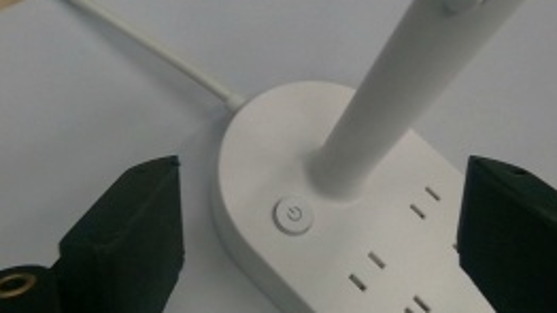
In reality, the power button at (294, 216) is 0.016 metres wide.
